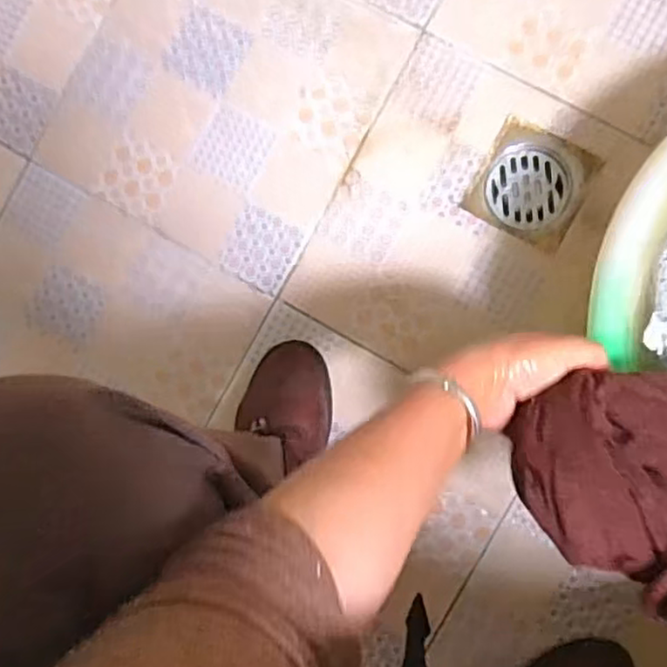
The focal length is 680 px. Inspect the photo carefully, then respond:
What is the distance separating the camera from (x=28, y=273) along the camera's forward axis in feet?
2.36

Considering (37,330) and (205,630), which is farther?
(37,330)

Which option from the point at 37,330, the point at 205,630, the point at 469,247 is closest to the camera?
the point at 205,630

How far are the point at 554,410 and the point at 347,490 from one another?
0.15 m

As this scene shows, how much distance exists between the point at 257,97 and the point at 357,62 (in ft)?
0.35

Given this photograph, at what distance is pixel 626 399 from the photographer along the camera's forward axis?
1.407 feet

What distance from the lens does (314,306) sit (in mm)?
677

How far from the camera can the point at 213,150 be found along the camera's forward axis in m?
0.69

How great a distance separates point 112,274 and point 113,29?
25.5 cm

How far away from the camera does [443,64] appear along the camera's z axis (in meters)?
0.65

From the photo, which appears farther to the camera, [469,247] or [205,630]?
[469,247]

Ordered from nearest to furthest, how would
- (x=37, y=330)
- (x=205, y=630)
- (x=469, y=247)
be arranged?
(x=205, y=630), (x=469, y=247), (x=37, y=330)

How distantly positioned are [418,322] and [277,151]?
0.732ft

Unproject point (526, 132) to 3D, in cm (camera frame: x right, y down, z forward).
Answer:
(18.7, -19.5, 64.3)

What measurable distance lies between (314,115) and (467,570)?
47.1 centimetres

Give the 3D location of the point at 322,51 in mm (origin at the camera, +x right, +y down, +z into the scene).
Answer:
(-11, -282, 668)

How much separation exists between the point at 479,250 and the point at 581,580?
33.0 centimetres

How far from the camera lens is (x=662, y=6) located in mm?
615

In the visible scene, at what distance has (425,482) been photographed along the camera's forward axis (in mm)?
365

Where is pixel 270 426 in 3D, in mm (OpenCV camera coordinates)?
(-55, 82, 615)

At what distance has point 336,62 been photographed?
0.67 meters

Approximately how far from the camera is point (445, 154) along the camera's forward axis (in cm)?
65.4
